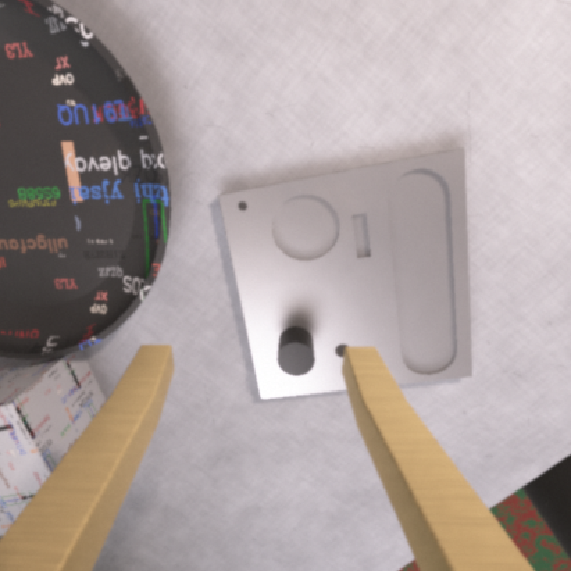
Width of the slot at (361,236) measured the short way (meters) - 0.009 meters
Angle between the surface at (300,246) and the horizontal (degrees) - 0 degrees
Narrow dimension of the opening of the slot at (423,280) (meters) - 0.038 meters
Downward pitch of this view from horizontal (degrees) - 71 degrees
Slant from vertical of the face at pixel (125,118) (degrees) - 64 degrees
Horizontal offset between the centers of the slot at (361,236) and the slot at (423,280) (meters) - 0.052 meters
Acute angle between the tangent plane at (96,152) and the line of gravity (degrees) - 90 degrees
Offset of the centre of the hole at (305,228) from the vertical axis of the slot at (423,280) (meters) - 0.087 meters
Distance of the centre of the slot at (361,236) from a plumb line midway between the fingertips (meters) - 0.056 meters
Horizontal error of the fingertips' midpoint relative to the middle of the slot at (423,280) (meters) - 0.100 meters
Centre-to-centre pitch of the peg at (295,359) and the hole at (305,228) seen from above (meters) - 0.084 meters
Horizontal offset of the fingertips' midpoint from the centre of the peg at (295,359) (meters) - 0.071 meters
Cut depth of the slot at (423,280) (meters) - 0.004 meters
